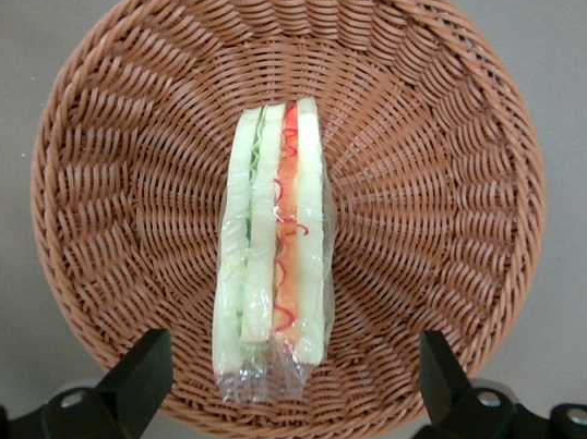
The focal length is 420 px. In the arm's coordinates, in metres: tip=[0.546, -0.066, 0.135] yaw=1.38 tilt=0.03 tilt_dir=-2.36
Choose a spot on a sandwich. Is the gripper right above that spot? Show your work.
Sandwich: at (272, 261)
Where the gripper would land: (302, 316)
Error right in the picture ~ -0.014 m
Error up in the picture ~ 0.021 m
Picture right, in the arm's axes = (cos(yaw), sin(yaw)) = (cos(1.38), sin(1.38)) = (0.190, 0.982)
Picture up, in the arm's axes = (-sin(yaw), cos(yaw)) = (-0.982, 0.190)
Move = error right * picture right + error up * picture up = -0.014 * (0.190, 0.982) + 0.021 * (-0.982, 0.190) = (-0.023, -0.010) m
New position = tip + move = (0.546, -0.066) + (-0.023, -0.010) = (0.523, -0.076) m
Distance to move = sqrt((-0.023)**2 + (-0.010)**2) = 0.025 m
Lined up (within 0.02 m)? 0.025 >= 0.02, so no
